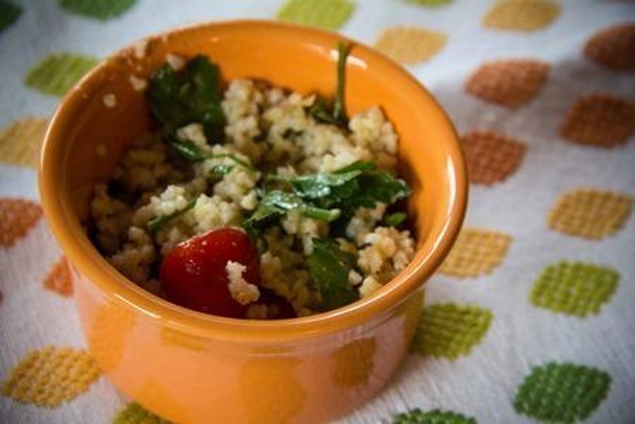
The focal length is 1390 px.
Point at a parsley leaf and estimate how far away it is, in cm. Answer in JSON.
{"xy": [282, 207], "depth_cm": 32.4}
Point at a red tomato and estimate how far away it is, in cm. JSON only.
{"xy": [209, 272], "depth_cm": 30.5}
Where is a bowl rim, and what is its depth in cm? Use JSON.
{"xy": [233, 325], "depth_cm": 28.7}
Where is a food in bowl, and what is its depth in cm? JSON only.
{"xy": [254, 197], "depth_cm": 32.7}
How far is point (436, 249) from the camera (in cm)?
30.8
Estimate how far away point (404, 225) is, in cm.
33.8
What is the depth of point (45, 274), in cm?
35.0
